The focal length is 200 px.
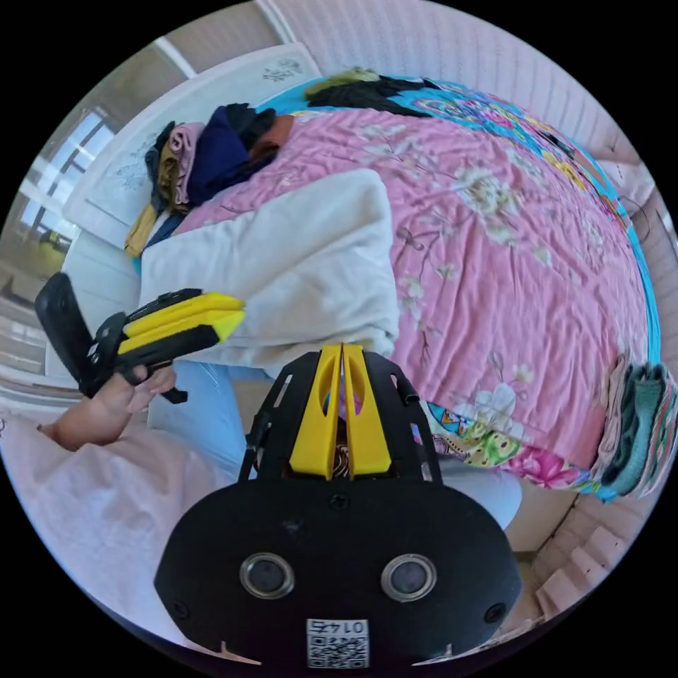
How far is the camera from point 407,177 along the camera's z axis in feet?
0.88

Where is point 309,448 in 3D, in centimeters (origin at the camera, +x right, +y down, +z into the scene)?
(-1.0, 3.6, 6.3)

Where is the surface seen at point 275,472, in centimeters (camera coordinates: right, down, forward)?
(-2.0, 4.1, 5.5)

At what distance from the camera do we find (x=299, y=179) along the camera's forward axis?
322 millimetres

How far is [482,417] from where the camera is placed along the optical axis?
19.9 cm

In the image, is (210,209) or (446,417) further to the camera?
(210,209)

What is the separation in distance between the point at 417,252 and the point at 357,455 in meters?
0.27

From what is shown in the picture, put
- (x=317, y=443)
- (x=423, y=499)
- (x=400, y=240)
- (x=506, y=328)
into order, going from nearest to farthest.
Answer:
(x=423, y=499)
(x=317, y=443)
(x=506, y=328)
(x=400, y=240)

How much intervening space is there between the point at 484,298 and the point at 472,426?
0.16 m

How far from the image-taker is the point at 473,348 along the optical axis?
0.21m

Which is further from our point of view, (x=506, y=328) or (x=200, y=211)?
(x=200, y=211)

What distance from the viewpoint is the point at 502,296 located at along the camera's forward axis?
0.668ft

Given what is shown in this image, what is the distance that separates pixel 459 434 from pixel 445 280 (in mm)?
197

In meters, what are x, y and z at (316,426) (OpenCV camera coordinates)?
(-0.008, 0.030, 0.071)

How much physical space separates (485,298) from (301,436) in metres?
0.27

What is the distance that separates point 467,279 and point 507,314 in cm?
7.2

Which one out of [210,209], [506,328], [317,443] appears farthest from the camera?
[210,209]

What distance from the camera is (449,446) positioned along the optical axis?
0.692 feet

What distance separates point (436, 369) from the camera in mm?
217

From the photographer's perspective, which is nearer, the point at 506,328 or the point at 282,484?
the point at 282,484

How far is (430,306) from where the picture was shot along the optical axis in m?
0.23

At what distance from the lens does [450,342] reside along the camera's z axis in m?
0.22

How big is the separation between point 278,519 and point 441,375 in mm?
225
